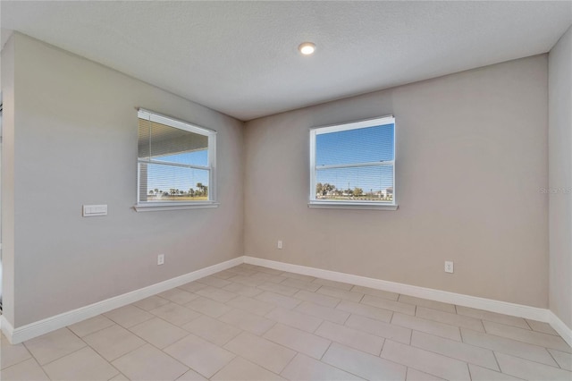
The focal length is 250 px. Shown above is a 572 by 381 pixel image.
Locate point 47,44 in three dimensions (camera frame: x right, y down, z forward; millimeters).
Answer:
(-2052, -1259, 2182)

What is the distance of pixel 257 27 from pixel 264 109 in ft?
6.11

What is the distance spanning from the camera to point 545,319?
2295 millimetres

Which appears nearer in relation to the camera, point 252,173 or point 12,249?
point 12,249

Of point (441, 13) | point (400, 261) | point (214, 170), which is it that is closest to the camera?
point (441, 13)

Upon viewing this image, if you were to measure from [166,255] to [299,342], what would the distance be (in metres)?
1.97

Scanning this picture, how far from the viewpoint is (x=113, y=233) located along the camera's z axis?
2.60 metres

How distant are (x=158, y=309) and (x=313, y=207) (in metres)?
2.21

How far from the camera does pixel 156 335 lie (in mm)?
2094

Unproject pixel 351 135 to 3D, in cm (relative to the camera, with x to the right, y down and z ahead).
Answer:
(89, -75, 344)

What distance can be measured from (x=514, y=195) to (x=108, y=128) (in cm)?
405

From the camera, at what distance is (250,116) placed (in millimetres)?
4148

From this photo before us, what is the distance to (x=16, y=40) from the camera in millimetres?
2025

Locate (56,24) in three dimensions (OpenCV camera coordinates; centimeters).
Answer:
(-175, -127, 193)

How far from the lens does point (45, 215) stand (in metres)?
2.15

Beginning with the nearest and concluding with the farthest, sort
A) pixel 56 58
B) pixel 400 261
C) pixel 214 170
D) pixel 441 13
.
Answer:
1. pixel 441 13
2. pixel 56 58
3. pixel 400 261
4. pixel 214 170

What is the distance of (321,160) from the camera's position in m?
3.68

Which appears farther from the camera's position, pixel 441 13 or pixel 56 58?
pixel 56 58

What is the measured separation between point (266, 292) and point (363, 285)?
123 cm

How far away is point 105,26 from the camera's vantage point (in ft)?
6.40

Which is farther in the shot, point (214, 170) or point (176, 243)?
point (214, 170)

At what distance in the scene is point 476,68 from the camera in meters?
2.57

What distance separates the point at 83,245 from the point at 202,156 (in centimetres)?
181
